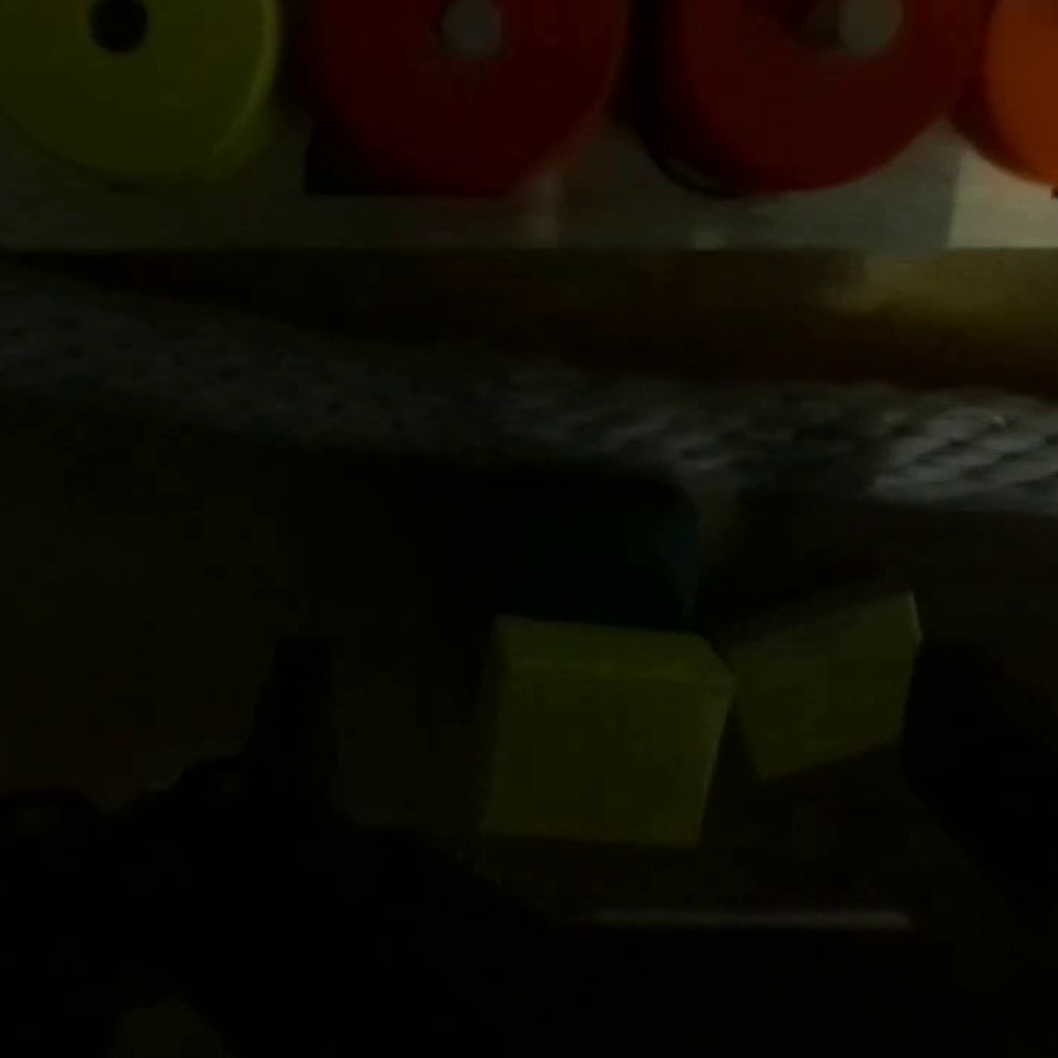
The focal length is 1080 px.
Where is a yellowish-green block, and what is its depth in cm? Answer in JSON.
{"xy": [609, 695], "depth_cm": 14.9}
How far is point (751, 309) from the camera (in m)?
0.17
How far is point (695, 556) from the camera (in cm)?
16.8
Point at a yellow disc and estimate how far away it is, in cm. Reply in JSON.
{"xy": [125, 78], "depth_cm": 12.7}
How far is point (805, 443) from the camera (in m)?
0.16
